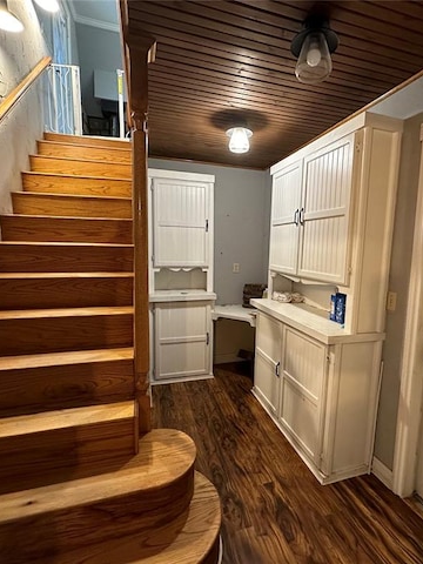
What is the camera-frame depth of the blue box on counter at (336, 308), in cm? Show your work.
Edge pixels: (339, 291), (336, 323)
True size across the view ≈ 20.4 cm
Size in the image = √((339 − 336)² + (323 − 291)²) = 32 px
Focal length ≈ 300 px
Distance = focal length × true size / size in the image = 300 × 20.4 / 32 = 191.2 cm
